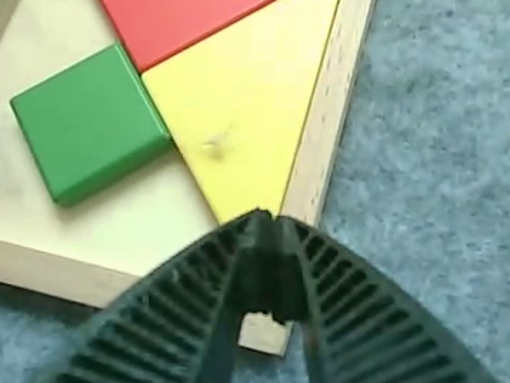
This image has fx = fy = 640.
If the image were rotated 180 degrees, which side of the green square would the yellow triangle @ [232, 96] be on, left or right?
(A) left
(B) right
(A)
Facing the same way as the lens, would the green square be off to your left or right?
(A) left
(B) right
(A)
